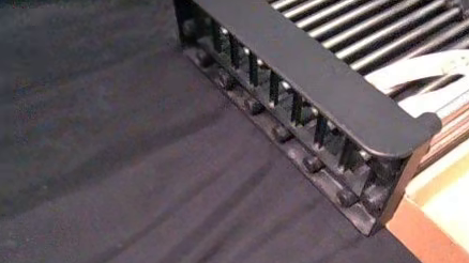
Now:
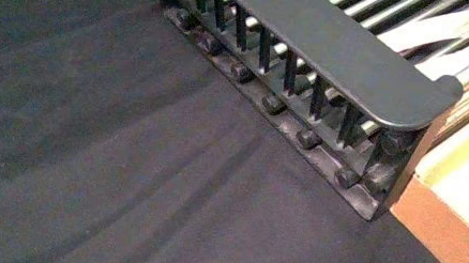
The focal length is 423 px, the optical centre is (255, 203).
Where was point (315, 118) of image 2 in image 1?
[318, 145]
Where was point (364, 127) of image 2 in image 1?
[361, 153]
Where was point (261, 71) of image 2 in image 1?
[271, 104]
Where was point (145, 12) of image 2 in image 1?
[167, 52]
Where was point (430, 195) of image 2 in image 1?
[419, 212]
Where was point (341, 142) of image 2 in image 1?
[341, 167]
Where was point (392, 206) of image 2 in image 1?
[387, 223]
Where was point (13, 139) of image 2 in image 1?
[53, 165]
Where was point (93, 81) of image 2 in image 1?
[123, 114]
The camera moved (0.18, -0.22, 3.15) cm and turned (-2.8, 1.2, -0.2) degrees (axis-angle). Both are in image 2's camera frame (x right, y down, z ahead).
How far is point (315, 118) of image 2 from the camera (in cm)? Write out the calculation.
Same point in image 1: (318, 145)
Lens distortion: small
Without the rotation = (318, 145) rotated by (2.8, -1.2, 0.2) degrees = (310, 124)
Shift in y = 124 - 118 = 6 px, too small to triangulate
Depth by eye: about 22.8 cm
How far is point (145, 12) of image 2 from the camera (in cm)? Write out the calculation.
Same point in image 1: (167, 52)
Lens distortion: small
Without the rotation = (167, 52) rotated by (2.8, -1.2, 0.2) degrees = (157, 27)
Shift in y = 27 - 12 = 15 px
Pixels from centre = 27 - 203 = -176 px
Depth = (focal length * move down - pixels from centre * move ahead) / shift = (423 * (-0.22) - (-176) * 3.15) / 15 = (-93.06 - (-554.4)) / 15 = 461.34 / 15 = 30.8 cm
